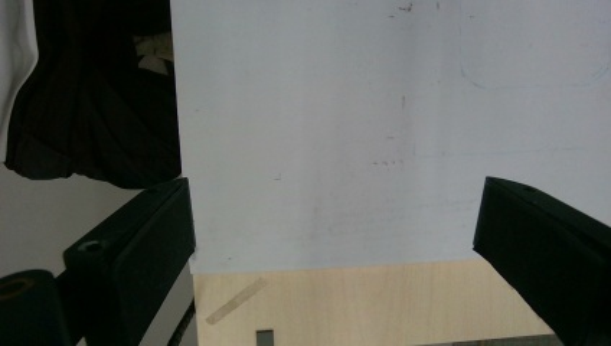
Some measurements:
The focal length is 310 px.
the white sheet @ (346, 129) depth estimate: 33cm
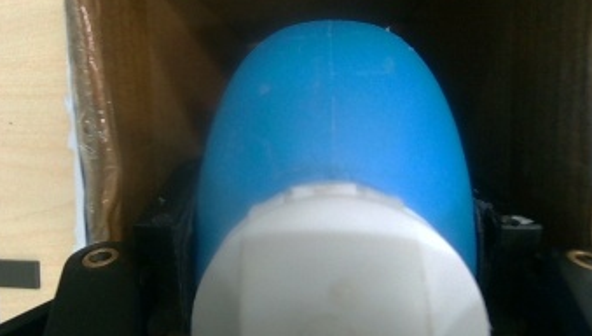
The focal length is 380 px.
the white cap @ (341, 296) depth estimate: 5cm
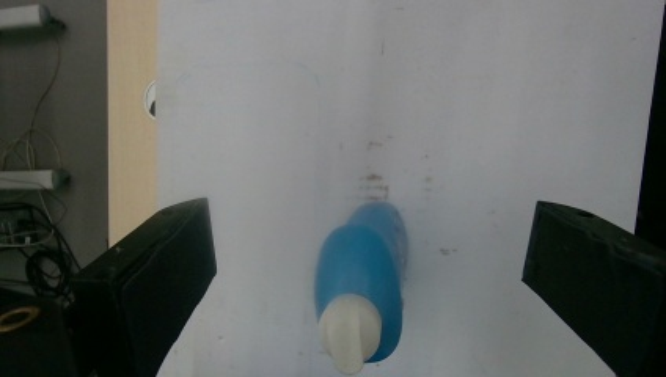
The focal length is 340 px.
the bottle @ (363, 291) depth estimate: 19cm
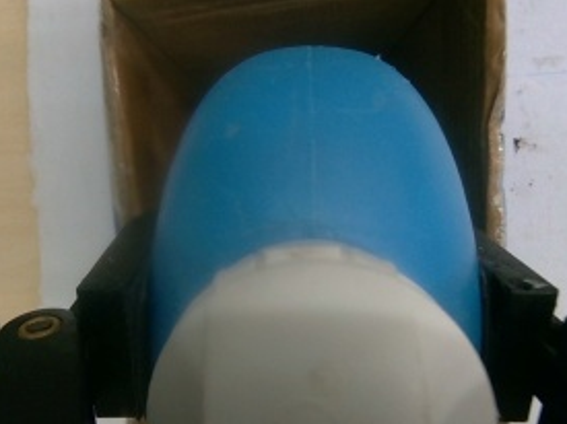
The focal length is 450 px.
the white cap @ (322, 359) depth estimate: 5cm
